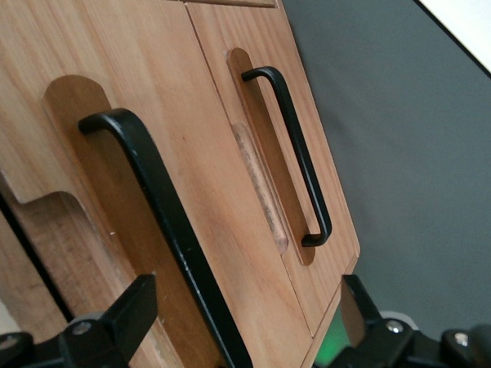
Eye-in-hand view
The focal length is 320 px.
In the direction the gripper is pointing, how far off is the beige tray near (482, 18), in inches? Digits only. 5.5
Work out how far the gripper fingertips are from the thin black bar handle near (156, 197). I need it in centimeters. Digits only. 5.9
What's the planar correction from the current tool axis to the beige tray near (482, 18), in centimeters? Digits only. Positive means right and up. 19.7, 17.1
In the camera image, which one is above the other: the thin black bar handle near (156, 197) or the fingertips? the thin black bar handle near (156, 197)
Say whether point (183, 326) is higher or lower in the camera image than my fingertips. lower
